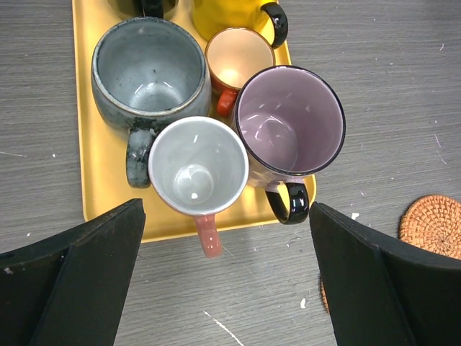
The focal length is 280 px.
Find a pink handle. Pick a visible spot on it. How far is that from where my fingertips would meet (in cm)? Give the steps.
Where the fingertips would meet: at (226, 206), depth ≈ 14.9 cm
Pink handle: at (205, 225), depth ≈ 20.0 cm
Forward = object depth - fingertip depth = 20.0 - 14.9 = 5.1 cm
Right of the fingertips ≈ -1.5 cm
Down from the fingertips ≈ 1.9 cm
Total distance = sqrt(forward^2 + right^2 + down^2) = sqrt(5.1^2 + (-1.5)^2 + 1.9^2) = 5.6 cm
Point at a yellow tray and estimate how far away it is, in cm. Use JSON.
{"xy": [106, 189], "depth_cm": 26.1}
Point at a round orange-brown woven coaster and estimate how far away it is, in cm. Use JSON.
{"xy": [431, 223], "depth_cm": 31.2}
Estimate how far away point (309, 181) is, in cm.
29.3
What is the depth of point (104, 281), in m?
0.101
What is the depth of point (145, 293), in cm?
25.1
